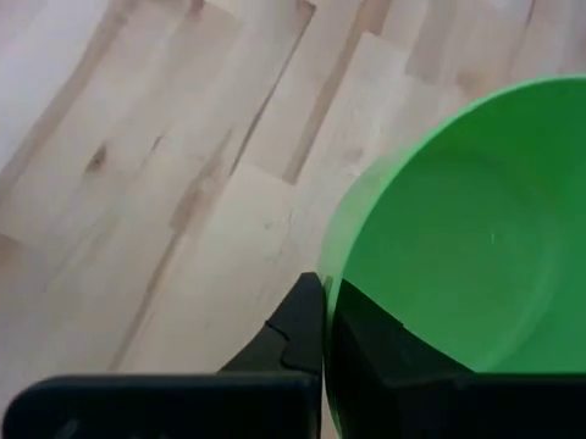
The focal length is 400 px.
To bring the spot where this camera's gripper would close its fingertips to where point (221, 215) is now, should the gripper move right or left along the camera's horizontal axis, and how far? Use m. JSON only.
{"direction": "left", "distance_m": 0.059}

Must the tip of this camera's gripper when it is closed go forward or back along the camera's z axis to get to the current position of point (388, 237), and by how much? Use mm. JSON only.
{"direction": "forward", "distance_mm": 26}

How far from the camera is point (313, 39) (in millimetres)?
336

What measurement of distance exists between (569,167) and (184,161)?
226 millimetres

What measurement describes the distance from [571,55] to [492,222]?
387mm

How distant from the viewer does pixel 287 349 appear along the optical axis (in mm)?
66

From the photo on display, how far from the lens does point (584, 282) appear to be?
0.488 feet

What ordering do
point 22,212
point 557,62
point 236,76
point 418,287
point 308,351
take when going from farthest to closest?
point 557,62
point 236,76
point 22,212
point 418,287
point 308,351

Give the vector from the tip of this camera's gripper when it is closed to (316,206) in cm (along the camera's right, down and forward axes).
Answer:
(1.0, -3.0, 19.2)

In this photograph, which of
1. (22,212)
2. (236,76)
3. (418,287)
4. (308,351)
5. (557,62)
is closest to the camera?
(308,351)

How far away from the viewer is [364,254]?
13.3 cm

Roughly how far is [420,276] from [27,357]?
230mm

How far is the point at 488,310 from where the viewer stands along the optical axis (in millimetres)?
150

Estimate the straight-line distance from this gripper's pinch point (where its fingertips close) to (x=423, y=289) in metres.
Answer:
0.051

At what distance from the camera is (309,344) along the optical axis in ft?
0.223

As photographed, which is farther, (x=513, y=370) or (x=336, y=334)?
(x=513, y=370)

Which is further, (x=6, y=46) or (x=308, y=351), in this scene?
(x=6, y=46)

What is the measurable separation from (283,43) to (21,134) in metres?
0.206

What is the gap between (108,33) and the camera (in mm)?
287

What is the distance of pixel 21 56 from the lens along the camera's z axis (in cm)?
26.6

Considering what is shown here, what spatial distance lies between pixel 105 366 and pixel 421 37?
1.229 ft

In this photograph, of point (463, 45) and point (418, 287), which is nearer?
point (418, 287)

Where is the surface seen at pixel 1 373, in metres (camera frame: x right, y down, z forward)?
(-0.171, 0.091, 0.225)

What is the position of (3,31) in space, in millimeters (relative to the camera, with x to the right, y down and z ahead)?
(-199, -130, 266)

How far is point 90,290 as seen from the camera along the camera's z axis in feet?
0.808

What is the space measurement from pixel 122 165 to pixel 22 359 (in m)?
0.134

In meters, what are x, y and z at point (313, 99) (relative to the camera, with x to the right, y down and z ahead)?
(0.016, -0.098, 0.323)
